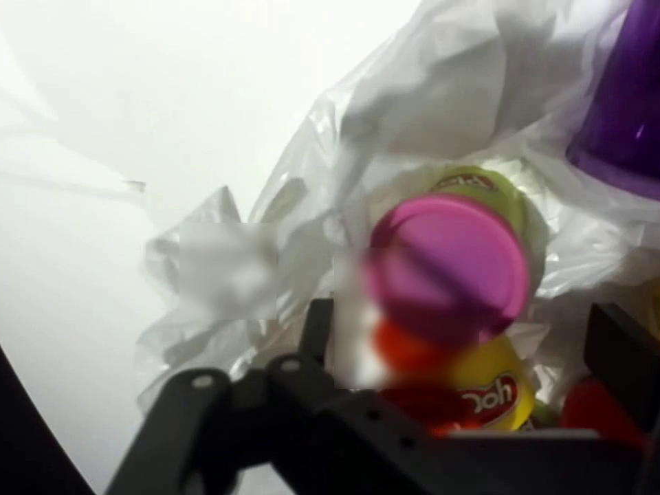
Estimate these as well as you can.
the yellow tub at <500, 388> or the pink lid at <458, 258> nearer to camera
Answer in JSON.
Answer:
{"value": "pink lid"}
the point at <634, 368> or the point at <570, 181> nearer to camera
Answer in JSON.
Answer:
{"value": "point at <634, 368>"}
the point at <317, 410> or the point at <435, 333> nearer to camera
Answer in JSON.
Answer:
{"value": "point at <317, 410>"}
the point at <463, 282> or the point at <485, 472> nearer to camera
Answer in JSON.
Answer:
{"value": "point at <485, 472>"}
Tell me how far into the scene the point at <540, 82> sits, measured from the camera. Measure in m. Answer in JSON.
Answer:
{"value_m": 0.163}
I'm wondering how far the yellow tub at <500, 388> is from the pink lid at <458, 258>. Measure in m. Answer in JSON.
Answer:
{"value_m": 0.064}
